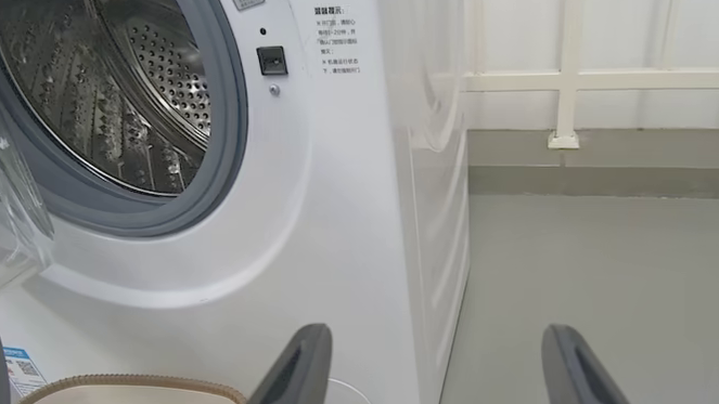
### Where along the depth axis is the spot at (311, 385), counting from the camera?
It's about 3.4 in away.

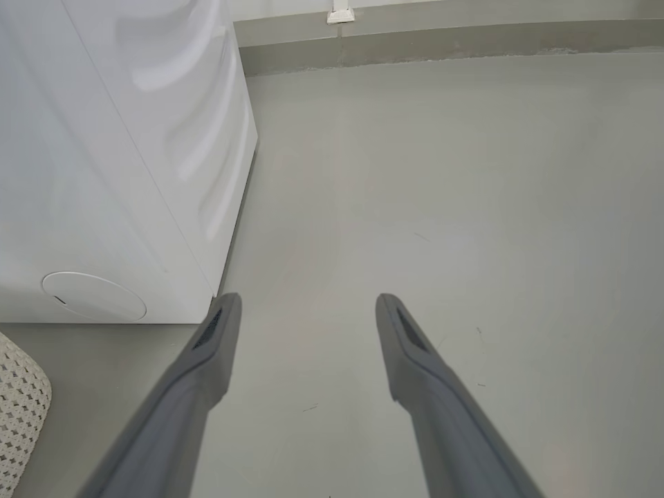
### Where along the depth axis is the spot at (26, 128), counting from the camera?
It's about 7.3 in away.

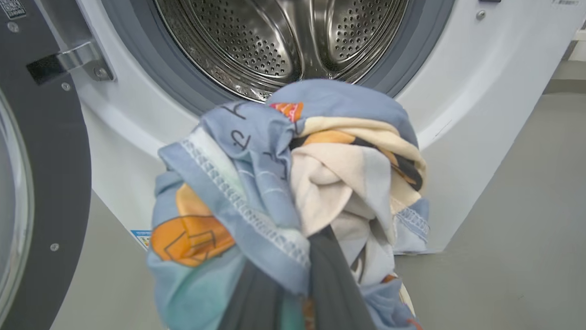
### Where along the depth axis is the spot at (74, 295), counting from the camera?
It's about 18.8 in away.

